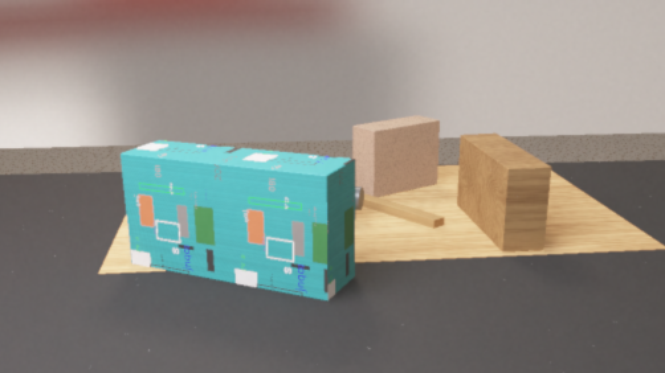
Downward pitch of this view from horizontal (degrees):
16°
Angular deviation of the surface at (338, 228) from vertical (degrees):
0°
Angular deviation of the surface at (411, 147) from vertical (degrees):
0°
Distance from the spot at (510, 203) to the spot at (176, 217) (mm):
362 mm
